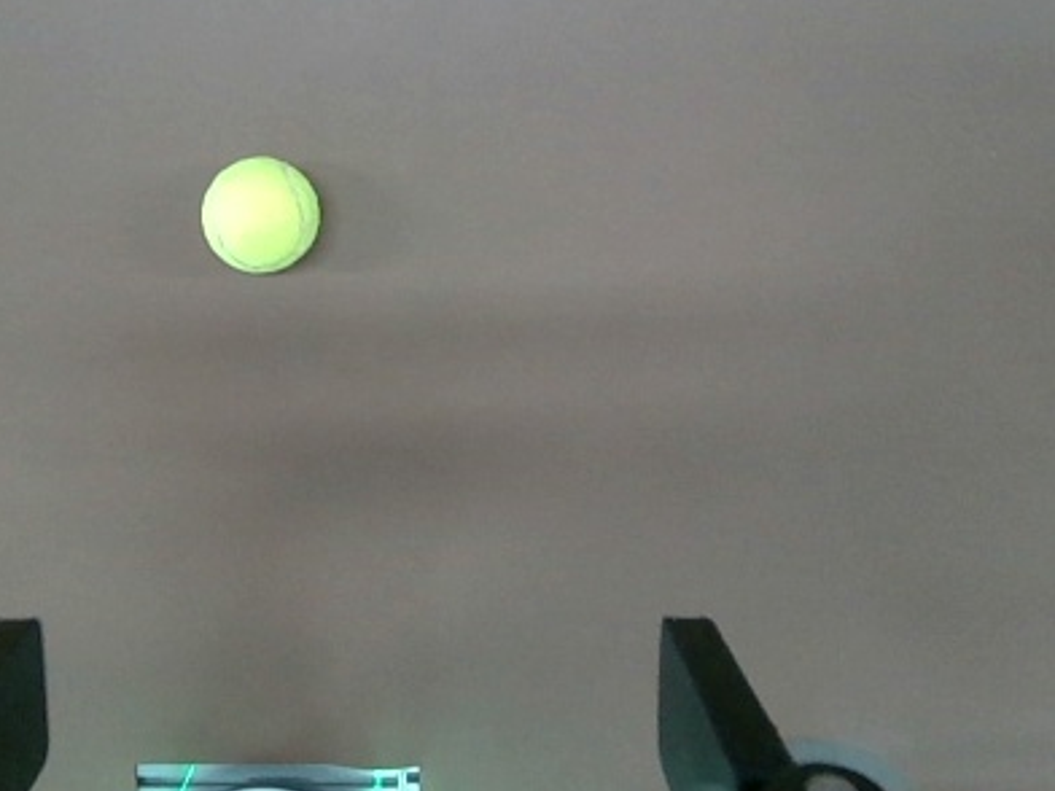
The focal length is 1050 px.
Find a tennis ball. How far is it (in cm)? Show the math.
Position in the image: (262, 205)
Edges: (261, 157), (261, 273)
Size in pixels = 273 - 157 = 116 px
Real size ~ 6.6 cm
Distance from the camera = focal length * real size / size in pixels = 1050 * 6.6 / 116 = 59.7 cm
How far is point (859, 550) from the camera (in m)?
0.670
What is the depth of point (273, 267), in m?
0.603
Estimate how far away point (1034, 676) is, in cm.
68.7
